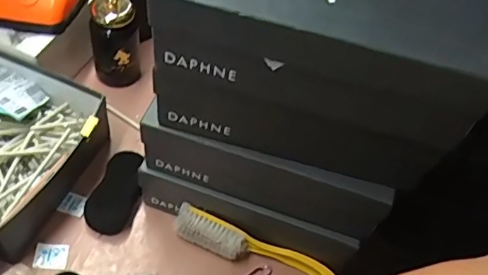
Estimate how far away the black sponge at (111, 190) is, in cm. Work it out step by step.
Edge pixels: (137, 153), (98, 233)
Actual size ≈ 13.1 cm
Size in pixels = √((137 - 98)² + (233 - 153)²) = 89 px
Focal length ≈ 510 px
Depth = focal length · actual size / size in pixels = 510 · 13.1 / 89 = 75.1 cm
